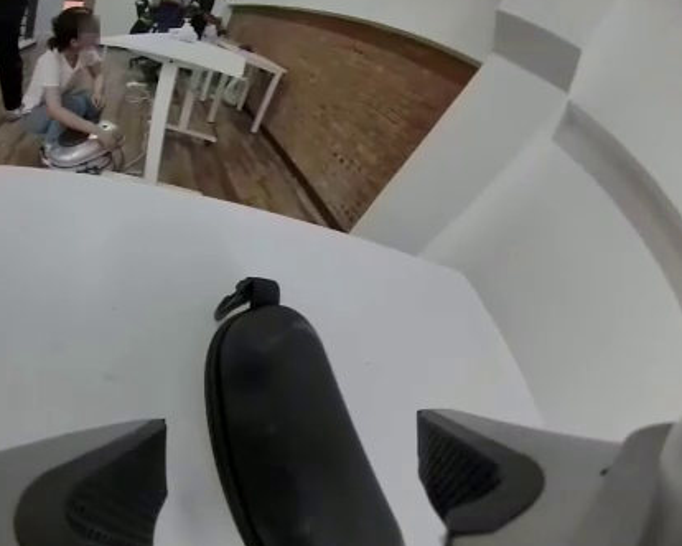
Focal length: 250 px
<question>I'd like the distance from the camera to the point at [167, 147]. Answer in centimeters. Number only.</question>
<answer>136.7</answer>
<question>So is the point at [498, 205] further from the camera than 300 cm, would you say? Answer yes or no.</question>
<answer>No.</answer>
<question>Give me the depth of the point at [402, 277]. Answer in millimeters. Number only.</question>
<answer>342</answer>
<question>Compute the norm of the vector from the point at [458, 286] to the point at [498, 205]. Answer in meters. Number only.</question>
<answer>0.938</answer>
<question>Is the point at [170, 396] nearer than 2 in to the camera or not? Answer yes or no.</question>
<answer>No.</answer>
